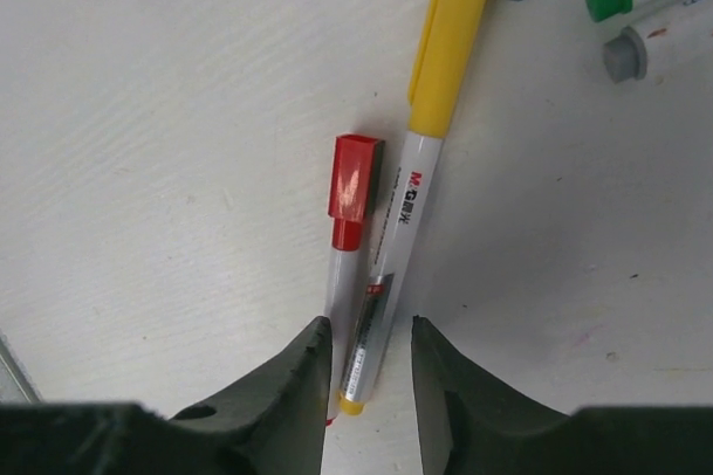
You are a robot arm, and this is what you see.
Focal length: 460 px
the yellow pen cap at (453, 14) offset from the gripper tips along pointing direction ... 0.038 meters
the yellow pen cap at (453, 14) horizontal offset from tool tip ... 0.020 meters to the right
